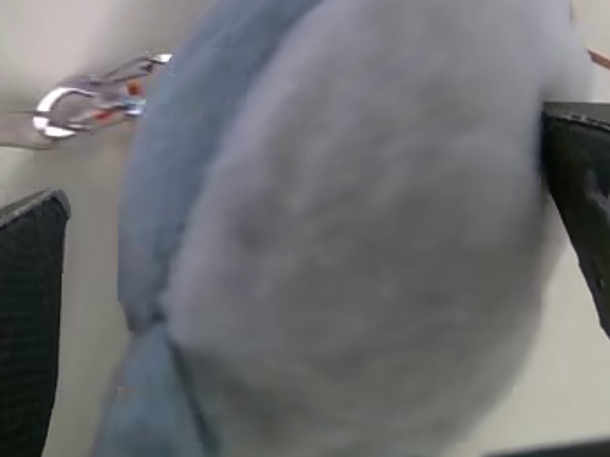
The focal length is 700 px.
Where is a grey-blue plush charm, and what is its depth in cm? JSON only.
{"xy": [353, 240], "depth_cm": 8.1}
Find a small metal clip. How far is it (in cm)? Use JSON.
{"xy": [83, 96], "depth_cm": 14.7}
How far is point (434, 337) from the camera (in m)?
0.088
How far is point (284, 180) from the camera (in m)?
0.078
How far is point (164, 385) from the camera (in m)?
0.077
